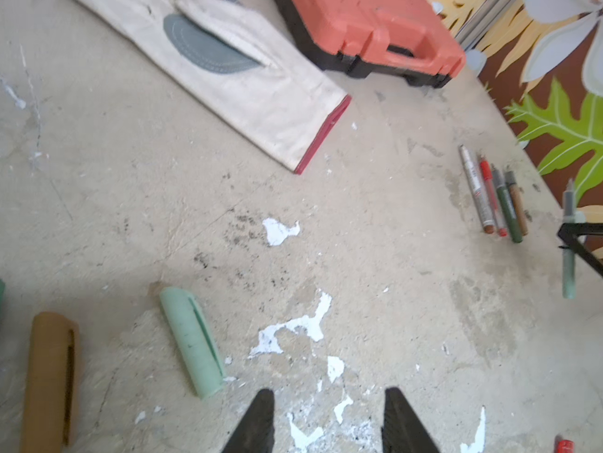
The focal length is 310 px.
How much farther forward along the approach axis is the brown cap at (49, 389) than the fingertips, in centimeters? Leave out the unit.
2.6
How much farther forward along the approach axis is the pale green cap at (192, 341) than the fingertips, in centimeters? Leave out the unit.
5.8
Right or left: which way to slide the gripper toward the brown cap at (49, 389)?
left
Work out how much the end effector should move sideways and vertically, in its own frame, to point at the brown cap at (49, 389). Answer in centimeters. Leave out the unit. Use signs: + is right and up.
-11.7, -2.6
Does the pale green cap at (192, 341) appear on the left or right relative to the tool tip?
left
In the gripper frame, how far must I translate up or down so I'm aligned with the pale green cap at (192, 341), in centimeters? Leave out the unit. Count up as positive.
-3.3
